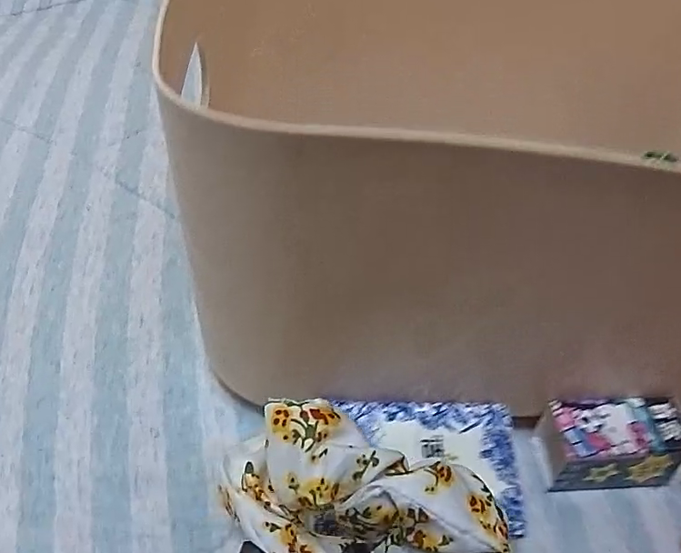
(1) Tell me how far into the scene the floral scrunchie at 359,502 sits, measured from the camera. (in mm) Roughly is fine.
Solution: Approx. 140 mm
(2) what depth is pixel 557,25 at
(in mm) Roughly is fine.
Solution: Approx. 321 mm
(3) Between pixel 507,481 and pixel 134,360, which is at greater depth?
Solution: Pixel 134,360
